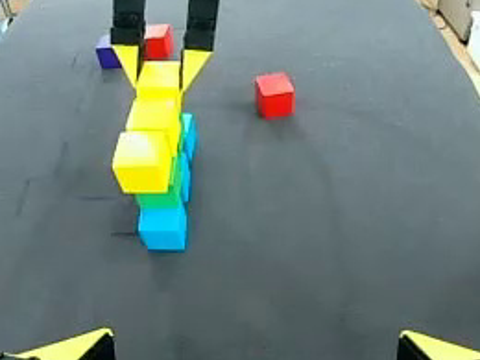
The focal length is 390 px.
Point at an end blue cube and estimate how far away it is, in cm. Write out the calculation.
Pixel: (159, 224)
Edges: (139, 228), (185, 228)
Size in the image = 185 - 139 = 46 px
Actual size ~ 3.4 cm
Depth = focal length * actual size / size in the image = 390 * 3.4 / 46 = 28.8 cm
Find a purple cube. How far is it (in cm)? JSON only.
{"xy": [108, 65], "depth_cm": 42.8}
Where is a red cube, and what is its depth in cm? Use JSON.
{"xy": [276, 89], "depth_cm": 36.0}
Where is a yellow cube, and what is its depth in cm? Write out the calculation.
Pixel: (144, 157)
Edges: (143, 132), (143, 192)
Size in the image = 192 - 132 = 60 px
Actual size ~ 4.0 cm
Depth = focal length * actual size / size in the image = 390 * 4.0 / 60 = 26.0 cm
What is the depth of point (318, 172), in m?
0.34
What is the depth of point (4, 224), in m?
0.31
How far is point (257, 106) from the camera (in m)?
0.38
